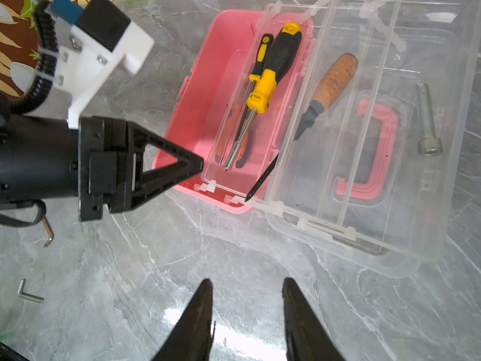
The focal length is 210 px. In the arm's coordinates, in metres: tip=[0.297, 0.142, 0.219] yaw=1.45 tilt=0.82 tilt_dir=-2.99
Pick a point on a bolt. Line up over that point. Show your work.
Bolt: pixel (430, 144)
Going straight down, the gripper lands at: (287, 260)
Gap right in the picture ≈ 0.131 m
Gap up in the picture ≈ 0.088 m
Picture right, in the arm's axes = (cos(yaw), sin(yaw)) = (cos(1.45), sin(1.45)) = (0.121, 0.993)
Picture up, in the arm's axes = (-sin(yaw), cos(yaw)) = (-0.993, 0.121)
Move = gap right × picture right + gap up × picture up = 0.131 × (0.121, 0.993) + 0.088 × (-0.993, 0.121) = (-0.072, 0.141) m
New position = tip + move = (0.297, 0.142) + (-0.072, 0.141) = (0.225, 0.283) m
Length of the move = √((-0.072)² + 0.141²) = 0.158 m
Lined up to begin with (within 0.02 m)? 0.158 ≥ 0.02, so no
